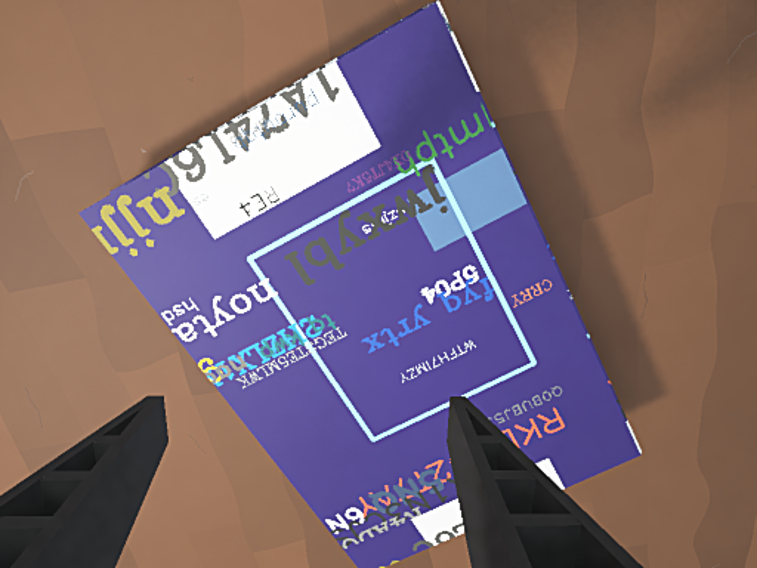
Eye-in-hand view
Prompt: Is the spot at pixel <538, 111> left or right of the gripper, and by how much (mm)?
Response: 75 millimeters right

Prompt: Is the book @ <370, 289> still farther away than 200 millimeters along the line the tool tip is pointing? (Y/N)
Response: N

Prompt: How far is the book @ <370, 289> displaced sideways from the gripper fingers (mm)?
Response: 15 millimeters right

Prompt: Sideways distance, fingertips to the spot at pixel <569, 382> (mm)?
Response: 90 millimeters right

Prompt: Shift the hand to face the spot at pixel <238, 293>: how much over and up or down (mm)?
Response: 30 millimeters left; 1 millimeter up

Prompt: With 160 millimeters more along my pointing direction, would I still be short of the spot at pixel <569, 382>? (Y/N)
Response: N

